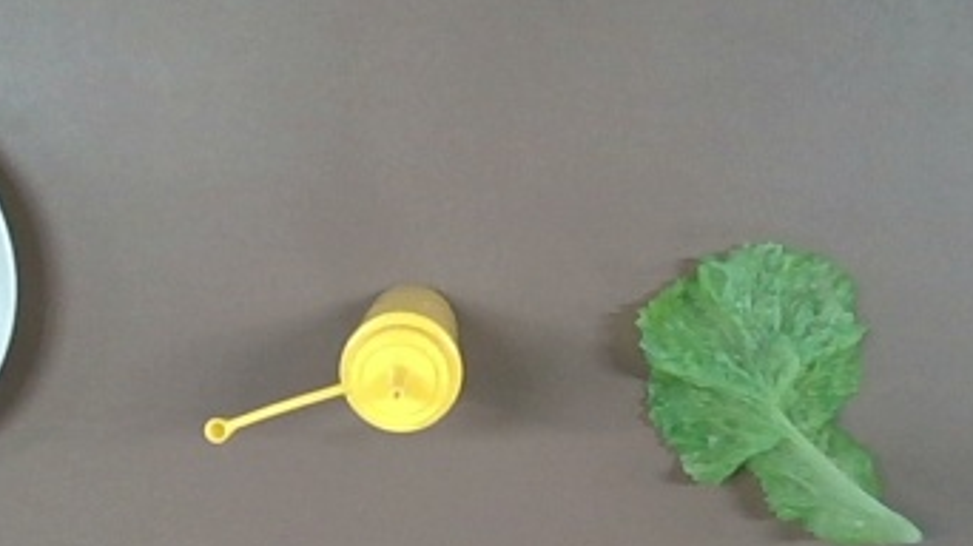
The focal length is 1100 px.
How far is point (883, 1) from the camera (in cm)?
53.3
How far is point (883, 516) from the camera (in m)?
0.531
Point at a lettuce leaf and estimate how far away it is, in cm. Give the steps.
Location: (755, 336)
Endpoints: (726, 258), (797, 521)
Span in pixels = sqrt((797 - 726)**2 + (521 - 258)**2) = 272 px
True span ~ 13.8 cm
Distance = focal length * true span / span in pixels = 1100 * 13.8 / 272 = 55.8 cm
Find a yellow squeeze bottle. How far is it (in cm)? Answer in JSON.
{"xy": [399, 359], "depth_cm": 41.9}
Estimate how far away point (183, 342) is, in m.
0.575
